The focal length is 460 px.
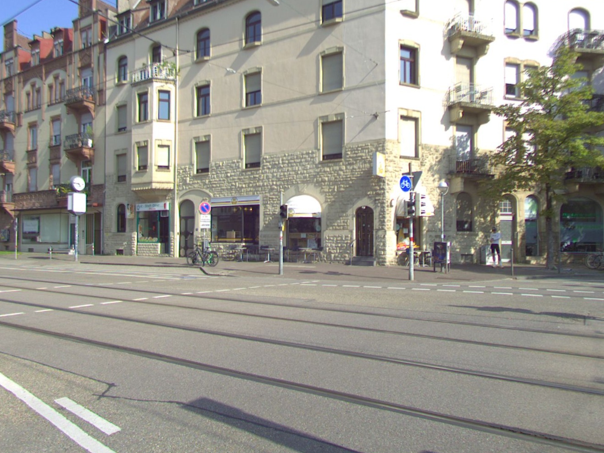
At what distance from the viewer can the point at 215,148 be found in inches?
1071

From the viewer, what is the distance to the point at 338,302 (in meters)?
10.3

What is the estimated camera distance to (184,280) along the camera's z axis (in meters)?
17.3

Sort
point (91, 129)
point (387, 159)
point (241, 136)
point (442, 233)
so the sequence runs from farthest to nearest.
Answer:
point (91, 129)
point (241, 136)
point (442, 233)
point (387, 159)

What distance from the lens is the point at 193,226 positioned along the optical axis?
2771 cm

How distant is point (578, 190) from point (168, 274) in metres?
22.1

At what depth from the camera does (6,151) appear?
3984cm

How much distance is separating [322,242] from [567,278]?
10448mm

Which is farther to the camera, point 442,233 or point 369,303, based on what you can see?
point 442,233

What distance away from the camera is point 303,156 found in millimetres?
24160

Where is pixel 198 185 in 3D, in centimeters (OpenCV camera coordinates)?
(-638, -246, 2772)

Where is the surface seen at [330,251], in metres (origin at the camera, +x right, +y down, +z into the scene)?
(1.39, 1.24, 23.15)

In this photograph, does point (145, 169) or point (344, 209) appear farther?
point (145, 169)

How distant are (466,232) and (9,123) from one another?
132ft

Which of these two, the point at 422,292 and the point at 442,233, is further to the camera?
the point at 442,233

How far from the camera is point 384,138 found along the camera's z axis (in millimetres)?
22024

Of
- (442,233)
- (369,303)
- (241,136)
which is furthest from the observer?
(241,136)

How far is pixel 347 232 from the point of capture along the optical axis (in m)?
22.8

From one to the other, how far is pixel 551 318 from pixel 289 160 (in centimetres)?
1764

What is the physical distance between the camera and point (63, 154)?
115 feet

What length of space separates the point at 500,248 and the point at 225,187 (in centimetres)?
1476

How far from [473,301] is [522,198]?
1686 centimetres

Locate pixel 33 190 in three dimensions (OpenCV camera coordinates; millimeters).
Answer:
(-22872, -2969, 37331)
